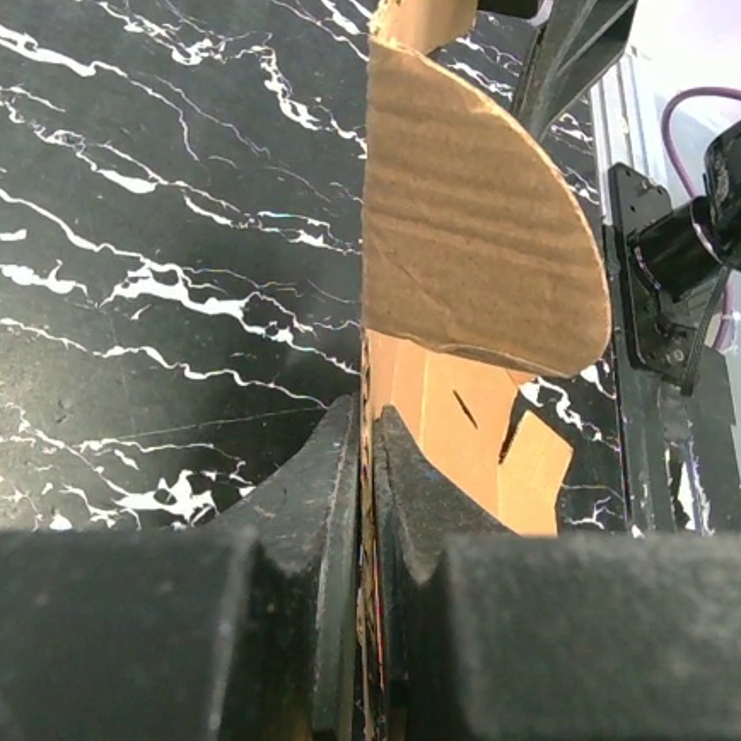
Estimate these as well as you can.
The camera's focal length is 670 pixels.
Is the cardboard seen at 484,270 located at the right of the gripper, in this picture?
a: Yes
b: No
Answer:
a
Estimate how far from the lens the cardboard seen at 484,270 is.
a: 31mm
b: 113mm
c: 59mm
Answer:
b
